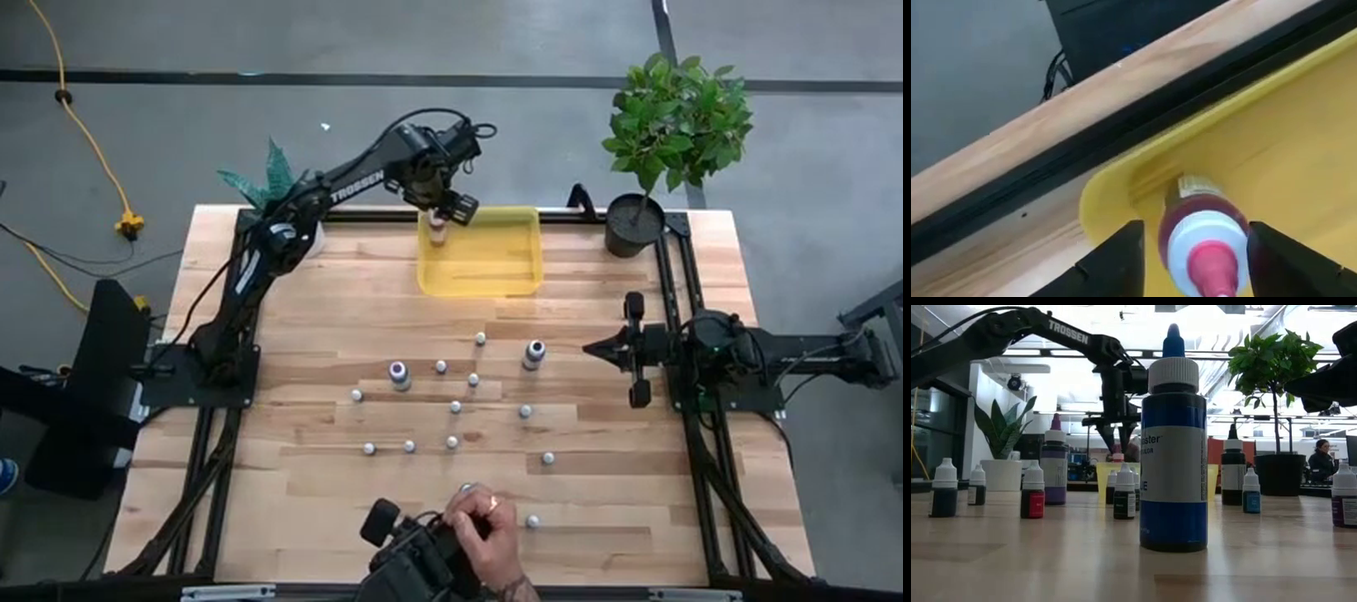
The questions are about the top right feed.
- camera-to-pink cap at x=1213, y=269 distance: 0.095 m.
